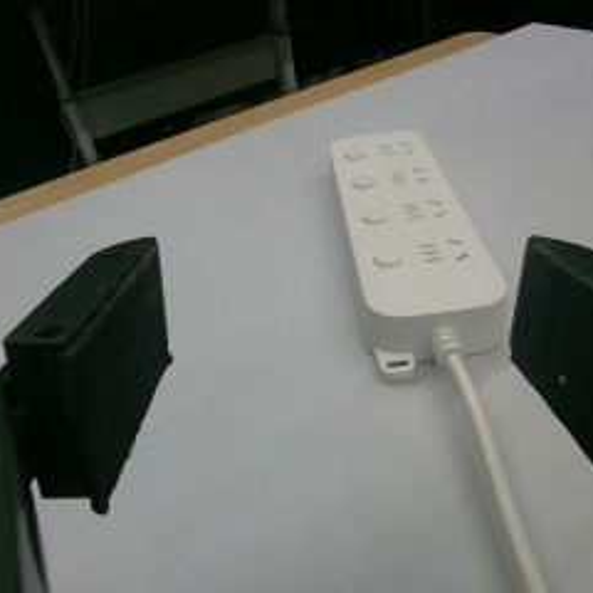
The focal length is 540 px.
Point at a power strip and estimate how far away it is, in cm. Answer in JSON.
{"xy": [428, 287], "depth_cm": 26.3}
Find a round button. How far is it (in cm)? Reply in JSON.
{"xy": [386, 258], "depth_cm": 28.4}
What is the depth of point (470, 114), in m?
0.488
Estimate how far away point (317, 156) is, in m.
0.456
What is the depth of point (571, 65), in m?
0.558
